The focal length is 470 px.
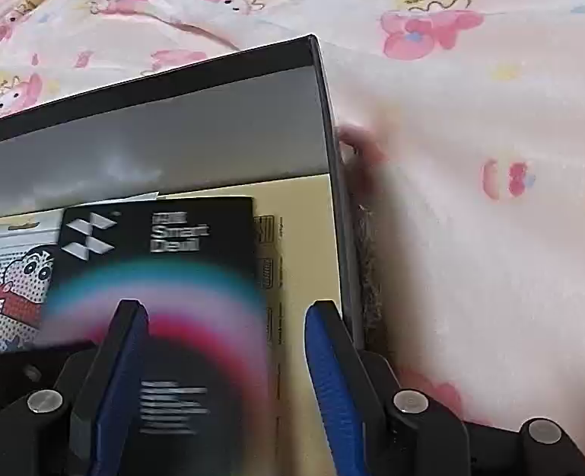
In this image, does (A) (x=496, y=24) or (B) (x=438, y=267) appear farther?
(A) (x=496, y=24)

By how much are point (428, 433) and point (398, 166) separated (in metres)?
0.169

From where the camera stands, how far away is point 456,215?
0.662 feet

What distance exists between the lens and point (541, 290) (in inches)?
6.57

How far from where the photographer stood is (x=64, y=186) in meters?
0.258

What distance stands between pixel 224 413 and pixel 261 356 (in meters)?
0.030

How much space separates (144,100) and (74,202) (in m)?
0.096

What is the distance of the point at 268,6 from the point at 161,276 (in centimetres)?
24.7

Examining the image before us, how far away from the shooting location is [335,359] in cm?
9.9

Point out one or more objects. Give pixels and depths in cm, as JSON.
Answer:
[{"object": "open black box", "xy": [109, 119], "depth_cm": 21.9}]

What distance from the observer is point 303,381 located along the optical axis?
0.195m

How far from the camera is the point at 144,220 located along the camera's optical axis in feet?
0.784

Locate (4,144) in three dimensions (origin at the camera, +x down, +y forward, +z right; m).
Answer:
(-0.051, 0.228, -0.162)

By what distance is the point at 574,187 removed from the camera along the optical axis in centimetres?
17.3

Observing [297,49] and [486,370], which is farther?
[297,49]

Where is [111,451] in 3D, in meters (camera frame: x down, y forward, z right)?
(0.039, 0.075, -0.031)

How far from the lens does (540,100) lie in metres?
0.198

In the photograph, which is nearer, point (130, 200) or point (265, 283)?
point (265, 283)
